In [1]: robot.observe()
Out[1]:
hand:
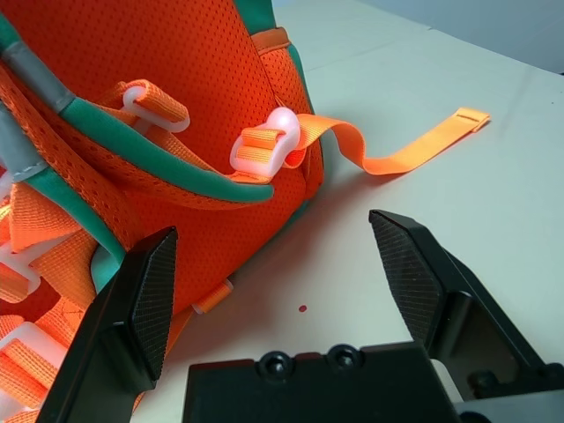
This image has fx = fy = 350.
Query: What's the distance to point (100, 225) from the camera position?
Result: Roughly 107 mm from the viewpoint.
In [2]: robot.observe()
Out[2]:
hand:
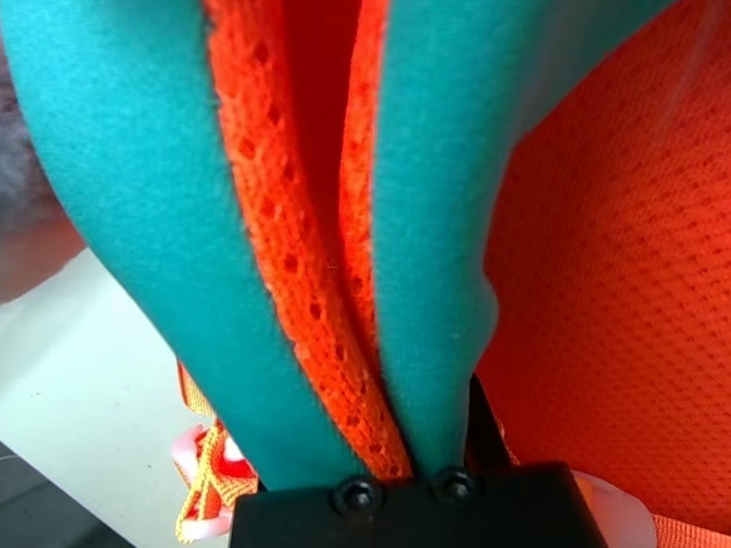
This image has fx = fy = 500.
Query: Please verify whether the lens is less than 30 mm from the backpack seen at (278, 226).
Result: No.
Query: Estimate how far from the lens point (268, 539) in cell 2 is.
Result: I'd estimate 66 mm.
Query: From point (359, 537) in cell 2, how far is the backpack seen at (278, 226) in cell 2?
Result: I'd say 42 mm.
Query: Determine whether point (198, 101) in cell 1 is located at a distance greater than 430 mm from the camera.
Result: No.
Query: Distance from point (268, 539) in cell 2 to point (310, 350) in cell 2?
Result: The distance is about 26 mm.
